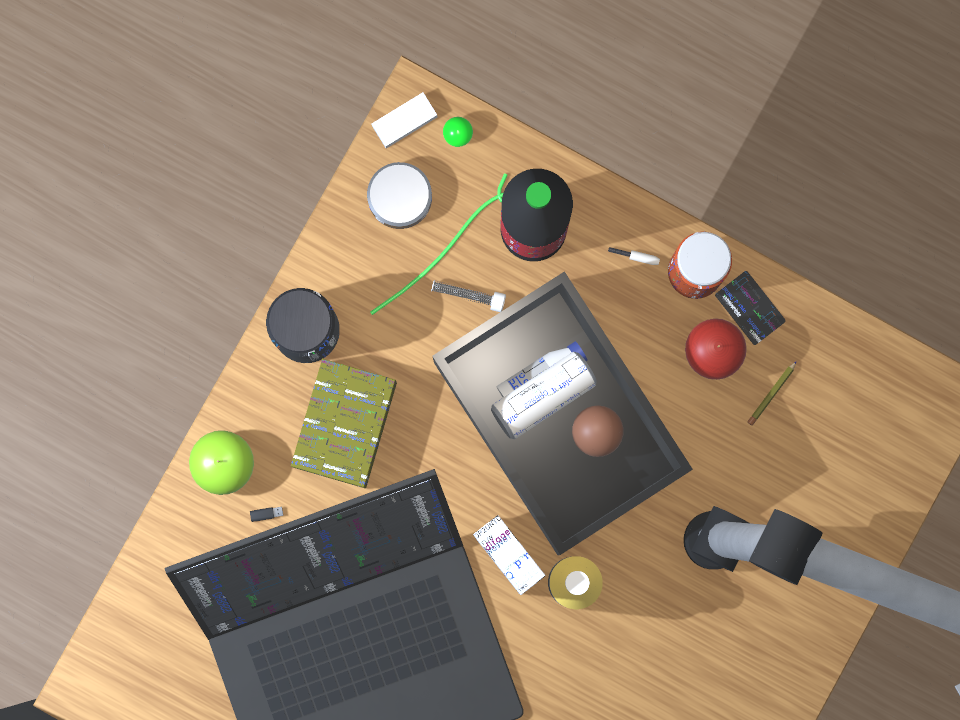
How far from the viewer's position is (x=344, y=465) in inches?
131.16

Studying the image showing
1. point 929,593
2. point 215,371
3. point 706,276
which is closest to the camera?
point 929,593

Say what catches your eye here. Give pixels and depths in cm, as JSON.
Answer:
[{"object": "jar", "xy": [303, 325], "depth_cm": 327.6}, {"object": "block", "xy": [404, 120], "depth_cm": 341.0}]

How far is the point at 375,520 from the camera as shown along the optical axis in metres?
3.233

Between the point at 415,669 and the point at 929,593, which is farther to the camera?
the point at 415,669

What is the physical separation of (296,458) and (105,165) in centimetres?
105.3

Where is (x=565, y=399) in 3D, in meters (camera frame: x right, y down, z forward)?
(0.110, 0.051, 3.315)

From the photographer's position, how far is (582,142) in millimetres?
4213

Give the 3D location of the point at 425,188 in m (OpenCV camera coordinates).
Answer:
(-0.071, -0.225, 3.386)

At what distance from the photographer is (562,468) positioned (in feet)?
11.117

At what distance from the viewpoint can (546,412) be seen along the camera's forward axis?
10.866 ft

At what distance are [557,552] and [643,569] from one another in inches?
5.42

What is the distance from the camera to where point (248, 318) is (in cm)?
419.0

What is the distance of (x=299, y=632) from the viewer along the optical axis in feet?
11.029

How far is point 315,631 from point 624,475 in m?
0.452

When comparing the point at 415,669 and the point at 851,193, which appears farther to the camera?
the point at 851,193

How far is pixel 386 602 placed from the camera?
3366 mm

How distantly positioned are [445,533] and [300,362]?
0.299 m
